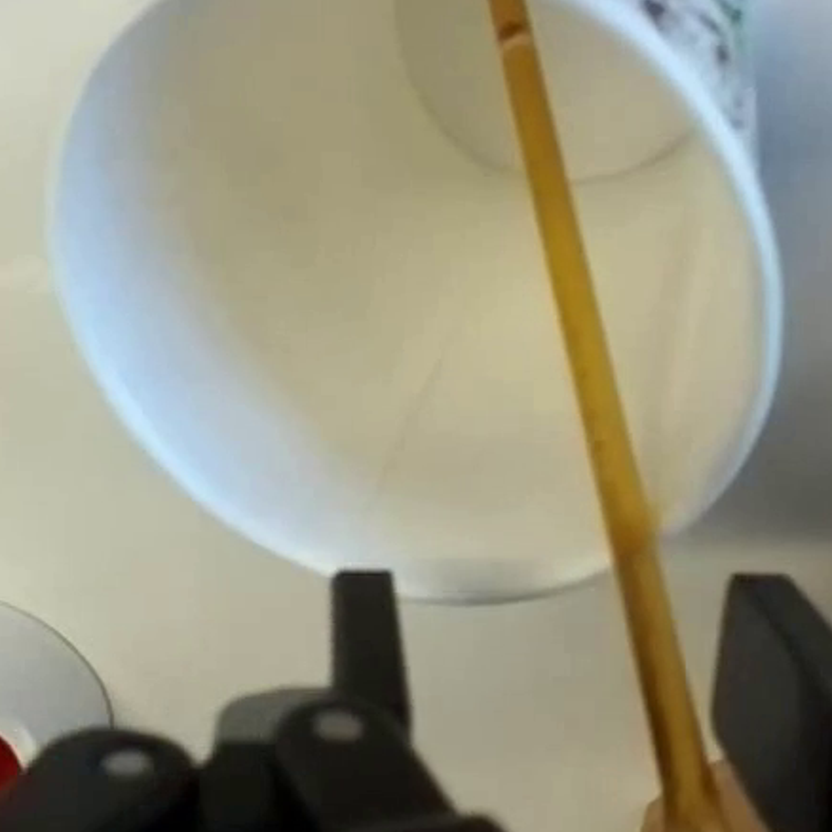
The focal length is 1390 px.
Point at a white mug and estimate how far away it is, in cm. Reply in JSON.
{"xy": [302, 282], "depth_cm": 20.1}
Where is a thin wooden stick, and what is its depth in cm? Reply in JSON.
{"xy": [692, 794], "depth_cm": 15.3}
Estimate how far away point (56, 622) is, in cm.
40.1
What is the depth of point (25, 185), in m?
0.32
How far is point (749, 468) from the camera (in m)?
0.29
